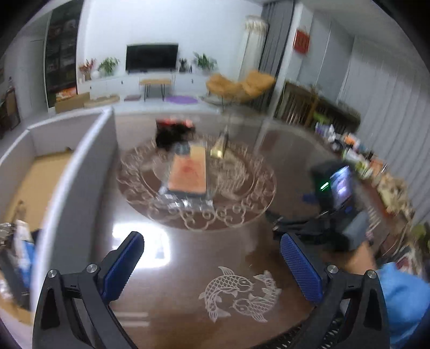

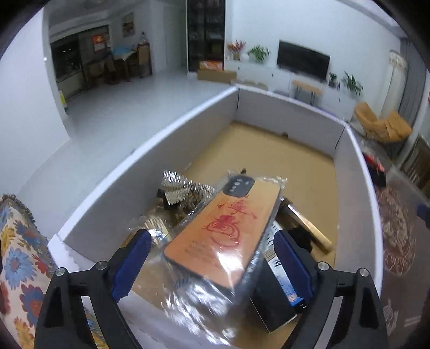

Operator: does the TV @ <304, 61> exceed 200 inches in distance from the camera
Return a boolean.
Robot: False
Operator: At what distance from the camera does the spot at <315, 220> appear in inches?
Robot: Approximately 8.4 inches.
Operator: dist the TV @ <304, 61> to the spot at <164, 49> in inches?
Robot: Approximately 108.6 inches.
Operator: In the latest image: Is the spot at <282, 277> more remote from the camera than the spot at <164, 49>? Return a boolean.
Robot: False
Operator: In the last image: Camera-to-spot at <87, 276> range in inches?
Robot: Approximately 2.1 inches.
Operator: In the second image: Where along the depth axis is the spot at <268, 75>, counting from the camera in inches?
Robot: Approximately 90.8 inches.
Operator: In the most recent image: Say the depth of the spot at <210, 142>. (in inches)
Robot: Approximately 12.9 inches.
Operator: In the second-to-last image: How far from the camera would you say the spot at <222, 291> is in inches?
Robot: Approximately 7.2 inches.
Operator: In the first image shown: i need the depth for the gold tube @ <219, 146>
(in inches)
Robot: Approximately 17.0 inches.
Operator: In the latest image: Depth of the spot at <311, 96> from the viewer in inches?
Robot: Approximately 79.9 inches.
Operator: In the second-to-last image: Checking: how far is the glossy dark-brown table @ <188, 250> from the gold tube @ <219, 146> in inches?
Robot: Approximately 11.4 inches.
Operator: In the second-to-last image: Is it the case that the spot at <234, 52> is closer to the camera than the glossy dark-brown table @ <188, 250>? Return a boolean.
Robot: False
